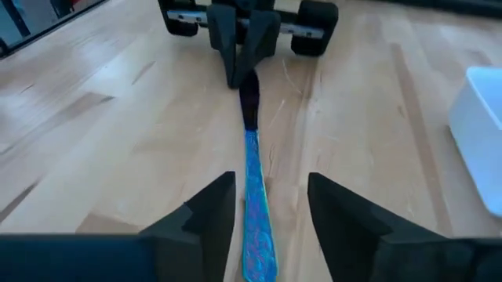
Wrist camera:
Query: Figure out the distance from the fingertips to the iridescent blue-purple knife.
Result: Around 2.3 in.
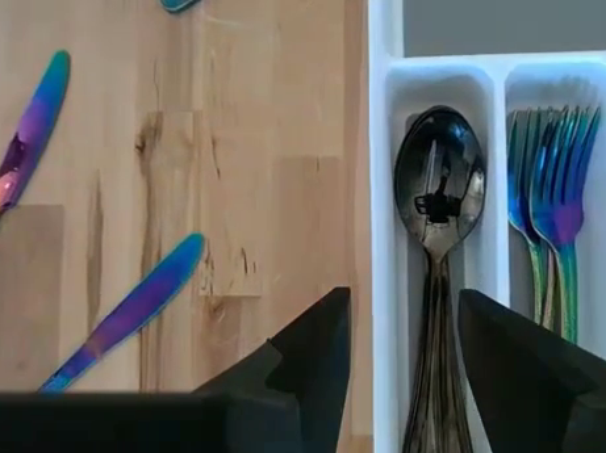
Query: Figure out the distance from the fingertips to the knife at x=149, y=297.
Result: Around 8.1 in.
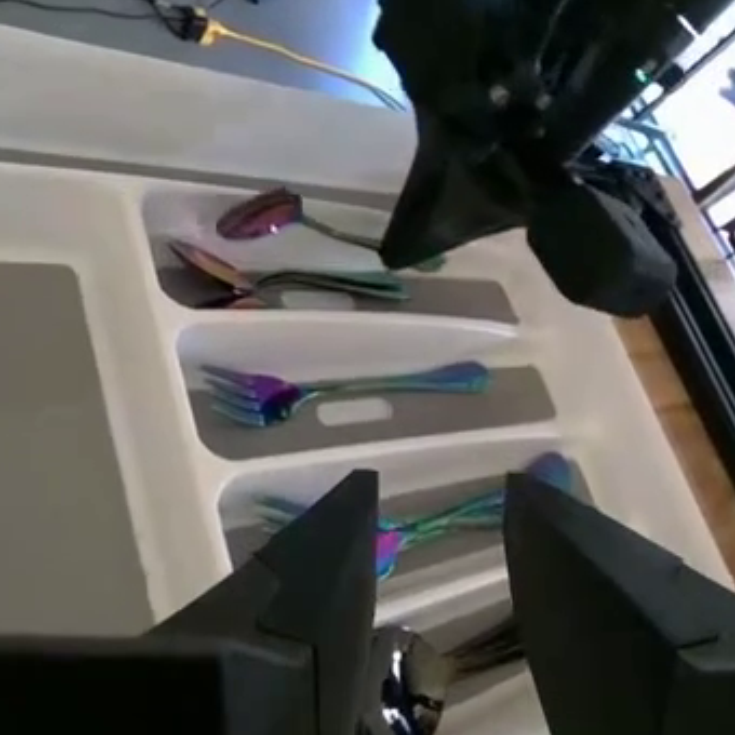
Query: Figure out the distance from the fingertips to the slim iridescent utensil at x=260, y=215.
Result: Around 9.5 in.
